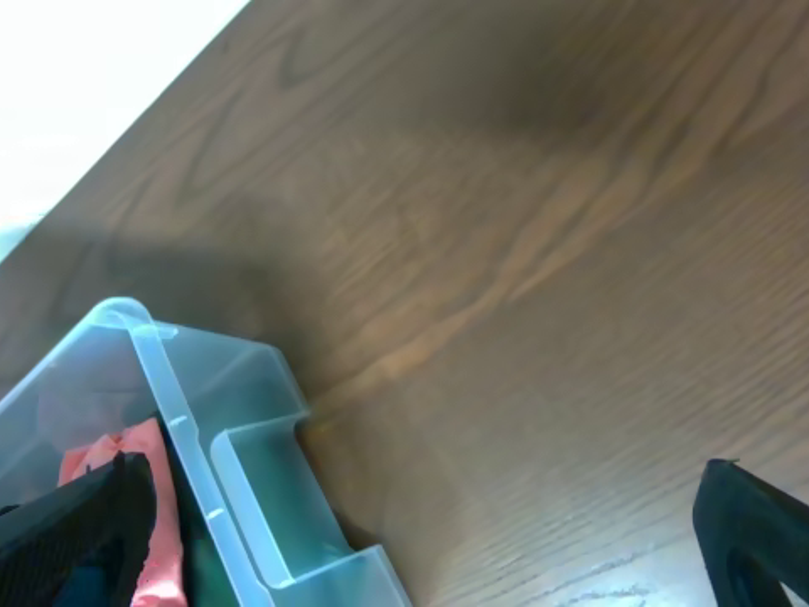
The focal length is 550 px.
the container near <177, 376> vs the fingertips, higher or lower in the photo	higher
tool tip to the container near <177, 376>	230 mm
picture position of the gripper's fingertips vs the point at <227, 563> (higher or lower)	higher
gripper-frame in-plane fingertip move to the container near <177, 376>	left: 130 mm; down: 83 mm
